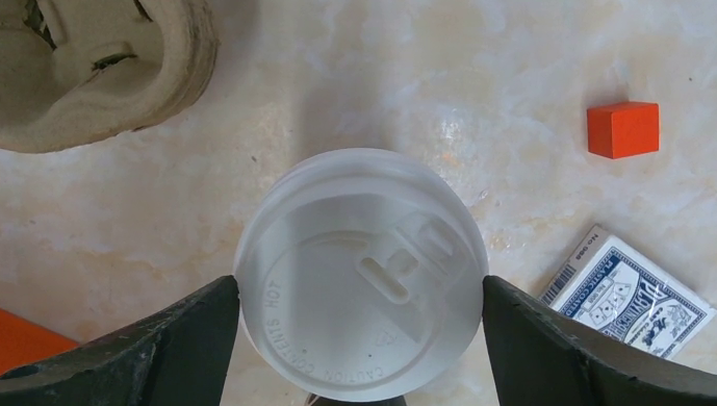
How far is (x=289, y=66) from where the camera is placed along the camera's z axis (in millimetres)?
241

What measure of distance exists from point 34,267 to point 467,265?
0.849 feet

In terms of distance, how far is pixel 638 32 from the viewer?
24.0 centimetres

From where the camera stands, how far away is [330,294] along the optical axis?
0.142 meters

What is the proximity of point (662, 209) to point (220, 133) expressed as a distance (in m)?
0.263

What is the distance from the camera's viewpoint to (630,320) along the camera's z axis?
262 mm

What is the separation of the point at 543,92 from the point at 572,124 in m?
0.026

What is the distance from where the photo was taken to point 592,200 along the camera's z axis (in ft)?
0.862

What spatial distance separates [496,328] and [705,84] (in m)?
0.222

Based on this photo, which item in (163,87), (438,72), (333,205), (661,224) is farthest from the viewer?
(661,224)

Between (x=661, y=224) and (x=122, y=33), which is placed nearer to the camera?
(x=122, y=33)

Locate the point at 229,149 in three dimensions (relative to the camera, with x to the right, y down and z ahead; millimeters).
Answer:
(-71, -29, 251)

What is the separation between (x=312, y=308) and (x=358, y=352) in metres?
0.022

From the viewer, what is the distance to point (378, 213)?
0.135 m

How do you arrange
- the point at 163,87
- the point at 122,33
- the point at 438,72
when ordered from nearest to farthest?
the point at 163,87, the point at 122,33, the point at 438,72

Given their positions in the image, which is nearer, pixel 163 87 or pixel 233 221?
pixel 163 87

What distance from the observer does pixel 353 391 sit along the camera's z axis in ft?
0.496

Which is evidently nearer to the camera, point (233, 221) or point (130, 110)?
point (130, 110)

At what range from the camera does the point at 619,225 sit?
26.7 centimetres

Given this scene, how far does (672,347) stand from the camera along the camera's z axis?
26.7cm

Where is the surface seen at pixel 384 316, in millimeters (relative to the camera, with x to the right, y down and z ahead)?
(8, 36, 142)

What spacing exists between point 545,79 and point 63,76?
24.0 centimetres

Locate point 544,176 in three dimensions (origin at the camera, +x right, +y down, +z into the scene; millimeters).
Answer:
(108, -15, 259)
